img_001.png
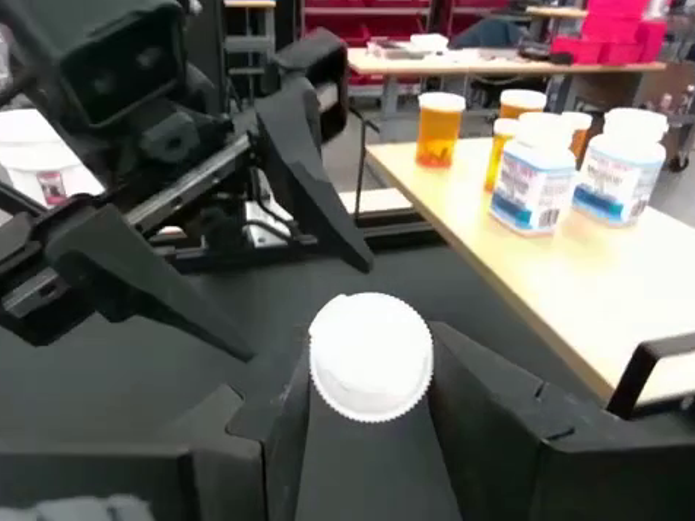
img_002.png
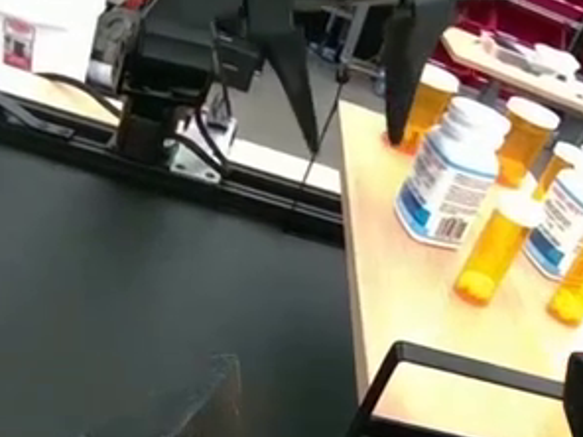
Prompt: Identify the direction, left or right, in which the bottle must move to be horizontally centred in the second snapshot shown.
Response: left

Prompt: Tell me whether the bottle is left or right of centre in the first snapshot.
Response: right

